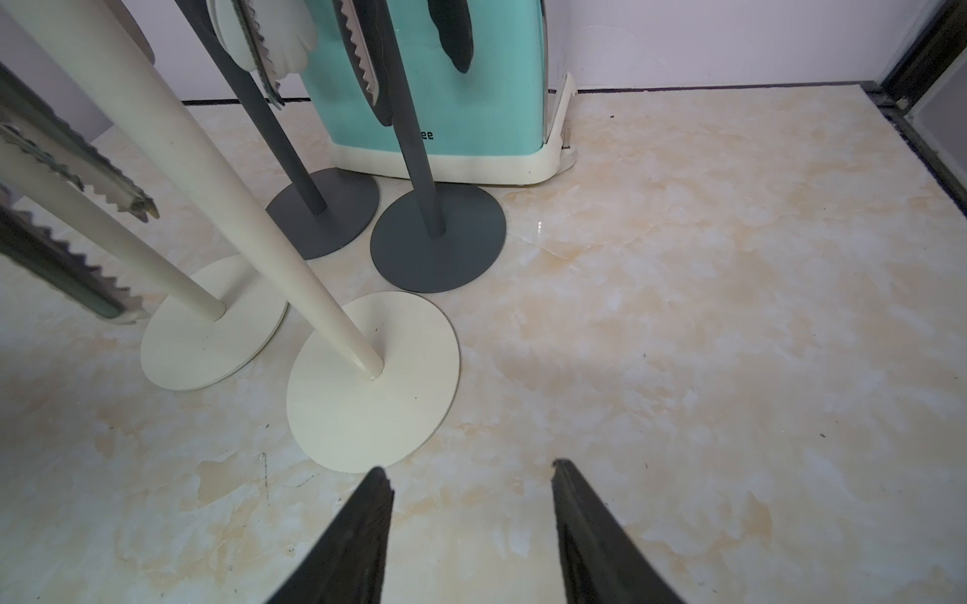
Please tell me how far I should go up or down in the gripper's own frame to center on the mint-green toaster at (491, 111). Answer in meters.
up: 0.086
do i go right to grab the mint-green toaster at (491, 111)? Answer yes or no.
Yes
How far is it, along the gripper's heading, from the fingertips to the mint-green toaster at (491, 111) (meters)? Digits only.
0.275
